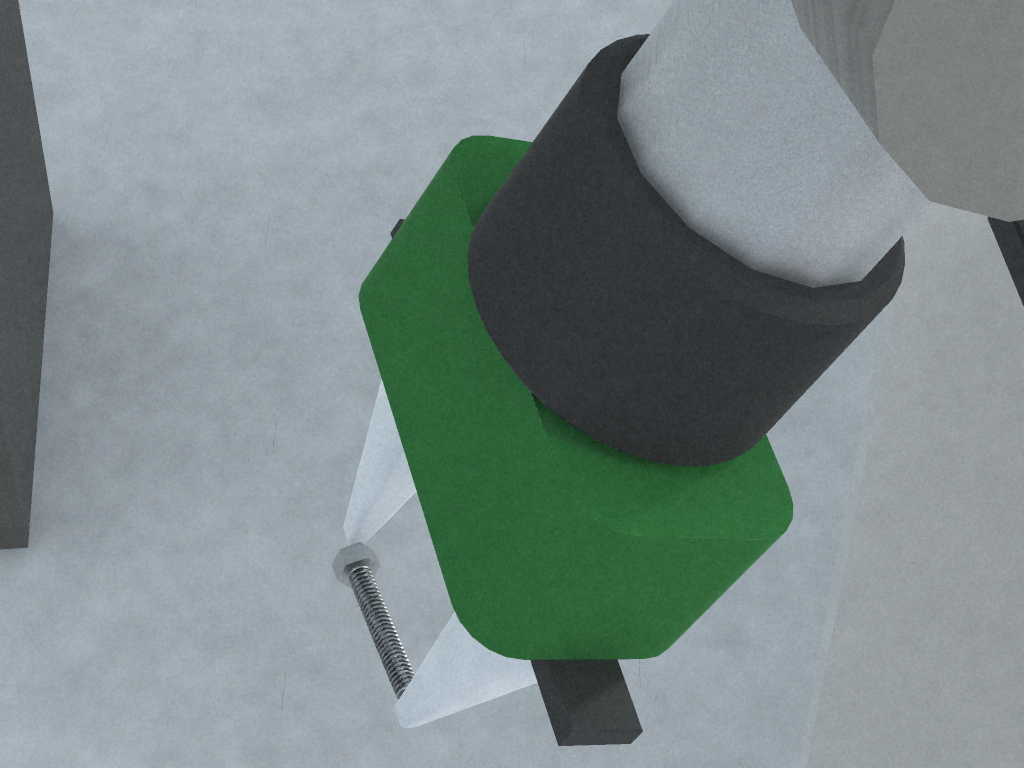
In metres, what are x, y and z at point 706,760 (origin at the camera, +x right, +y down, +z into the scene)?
(0.179, 0.347, 1.986)

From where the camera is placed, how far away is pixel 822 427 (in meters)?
2.303

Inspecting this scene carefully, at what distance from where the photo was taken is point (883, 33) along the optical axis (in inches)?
12.29

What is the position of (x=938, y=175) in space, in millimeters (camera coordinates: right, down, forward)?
(66, -32, 335)

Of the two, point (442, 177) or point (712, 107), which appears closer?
point (712, 107)

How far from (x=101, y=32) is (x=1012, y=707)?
1612 mm

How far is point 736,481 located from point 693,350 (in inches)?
1.75

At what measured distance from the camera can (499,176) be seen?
442 mm

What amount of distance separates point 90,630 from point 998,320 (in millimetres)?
1036

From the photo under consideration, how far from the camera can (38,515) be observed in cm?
218.9

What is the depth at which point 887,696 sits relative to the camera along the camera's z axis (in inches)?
65.50

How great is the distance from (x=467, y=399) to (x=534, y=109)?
2302 mm

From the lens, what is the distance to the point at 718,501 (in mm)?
412

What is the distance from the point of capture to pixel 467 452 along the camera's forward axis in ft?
1.389

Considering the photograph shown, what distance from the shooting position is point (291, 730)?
200.1 centimetres

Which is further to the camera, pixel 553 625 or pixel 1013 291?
pixel 1013 291

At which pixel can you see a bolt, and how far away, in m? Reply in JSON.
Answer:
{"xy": [360, 577], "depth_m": 0.509}
